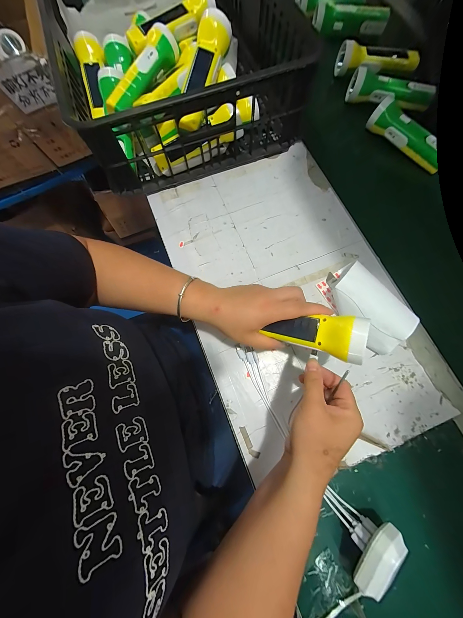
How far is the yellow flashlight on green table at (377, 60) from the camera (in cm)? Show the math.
Edge pixels: (336, 59), (419, 55)
True size ≈ 17.2 cm
Apparent size = √((419 - 336)² + (59 - 55)²) = 83 px
Focal length ≈ 220 px
Distance = focal length × true size / apparent size = 220 × 17.2 / 83 = 45.6 cm
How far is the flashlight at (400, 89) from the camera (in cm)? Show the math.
Edge pixels: (348, 83), (435, 93)
True size ≈ 17.3 cm
Apparent size = √((435 - 348)² + (93 - 83)²) = 88 px
Distance = focal length × true size / apparent size = 220 × 17.3 / 88 = 43.2 cm
